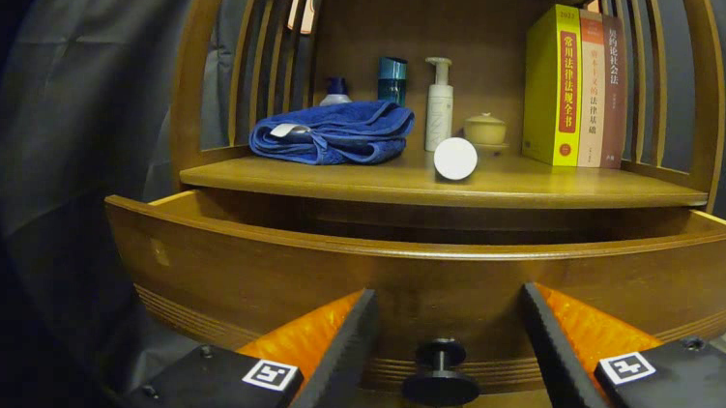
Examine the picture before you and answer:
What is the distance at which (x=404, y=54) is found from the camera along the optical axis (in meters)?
0.602

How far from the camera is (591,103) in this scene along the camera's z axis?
36.2 cm

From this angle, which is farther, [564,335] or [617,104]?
[617,104]

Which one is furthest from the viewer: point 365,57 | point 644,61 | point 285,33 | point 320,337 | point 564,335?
point 365,57

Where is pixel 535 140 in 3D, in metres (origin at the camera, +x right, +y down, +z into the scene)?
(0.301, -0.127, 0.489)

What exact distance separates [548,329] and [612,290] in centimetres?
7.9

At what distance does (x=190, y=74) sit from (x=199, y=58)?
26mm

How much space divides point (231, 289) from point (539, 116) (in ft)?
1.717

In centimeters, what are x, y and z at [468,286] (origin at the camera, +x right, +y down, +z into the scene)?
(5.2, 5.0, 15.3)

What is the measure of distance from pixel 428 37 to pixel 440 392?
27.17 inches

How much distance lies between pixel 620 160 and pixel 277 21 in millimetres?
652

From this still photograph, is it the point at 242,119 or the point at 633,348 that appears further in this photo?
the point at 242,119

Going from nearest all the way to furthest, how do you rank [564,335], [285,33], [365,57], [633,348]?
[633,348] → [564,335] → [285,33] → [365,57]

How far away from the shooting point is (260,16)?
1.393ft

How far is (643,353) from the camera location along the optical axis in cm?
5.7

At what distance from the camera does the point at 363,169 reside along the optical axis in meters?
0.363

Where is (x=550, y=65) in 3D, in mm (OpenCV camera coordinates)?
(284, -251, 387)

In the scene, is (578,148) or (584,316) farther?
(578,148)

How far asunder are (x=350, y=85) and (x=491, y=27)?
0.344 m

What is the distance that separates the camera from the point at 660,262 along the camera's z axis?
0.406 feet

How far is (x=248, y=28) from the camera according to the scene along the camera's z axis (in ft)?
1.301

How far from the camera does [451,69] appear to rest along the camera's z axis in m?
0.585

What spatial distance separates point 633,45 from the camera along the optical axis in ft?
0.951
